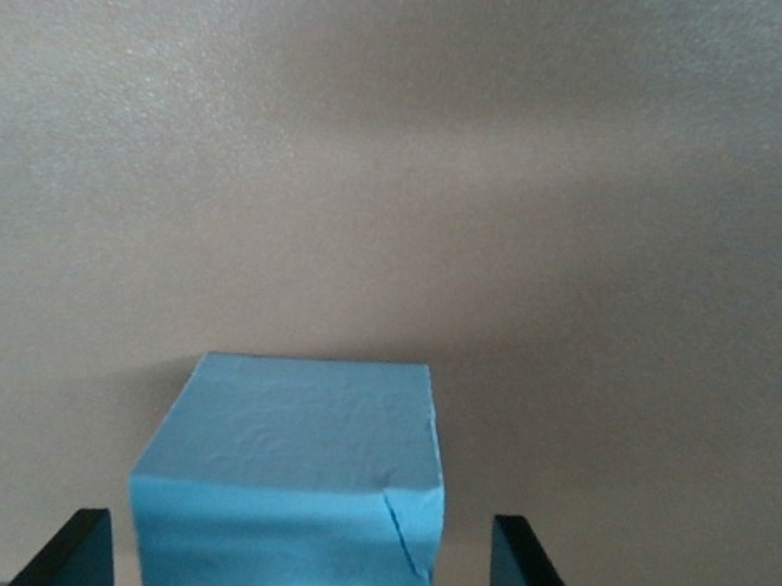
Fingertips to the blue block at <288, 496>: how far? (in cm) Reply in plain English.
From the end effector fingertips to the blue block at <288, 496> it is 5.8 centimeters.
